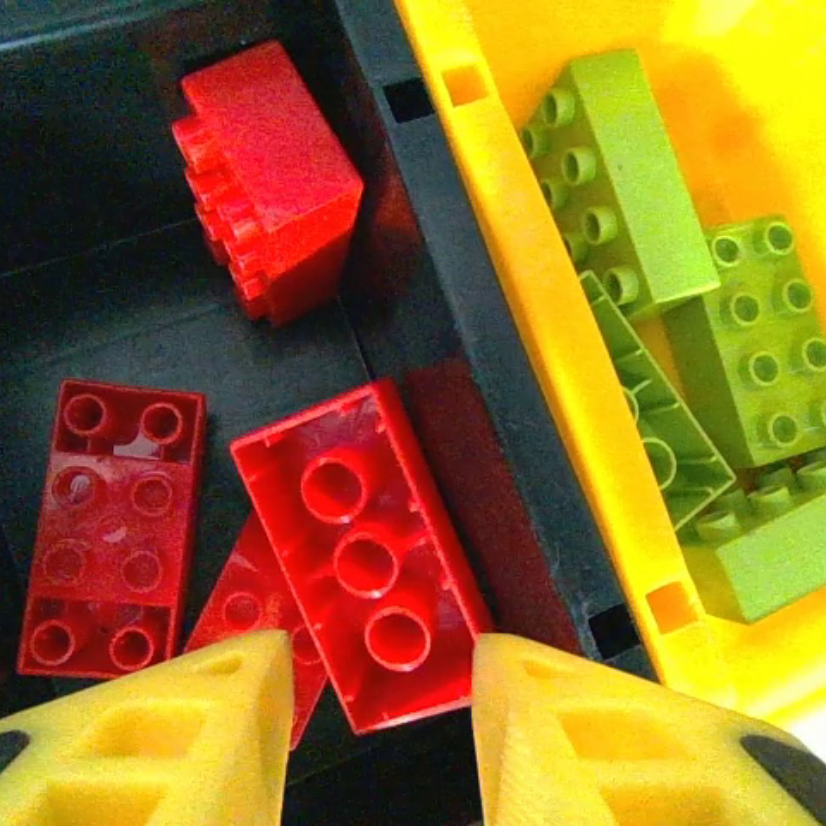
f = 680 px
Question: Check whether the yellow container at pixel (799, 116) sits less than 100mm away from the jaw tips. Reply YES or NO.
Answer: NO.

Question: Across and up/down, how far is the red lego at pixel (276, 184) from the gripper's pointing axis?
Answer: Left: 19mm, up: 57mm.

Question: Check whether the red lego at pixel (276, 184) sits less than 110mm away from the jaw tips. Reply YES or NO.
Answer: YES.

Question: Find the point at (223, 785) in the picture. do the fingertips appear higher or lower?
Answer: Higher.

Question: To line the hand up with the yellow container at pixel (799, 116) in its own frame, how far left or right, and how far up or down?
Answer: Right: 106mm, up: 66mm.

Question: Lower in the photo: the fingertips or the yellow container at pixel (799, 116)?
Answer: The fingertips.

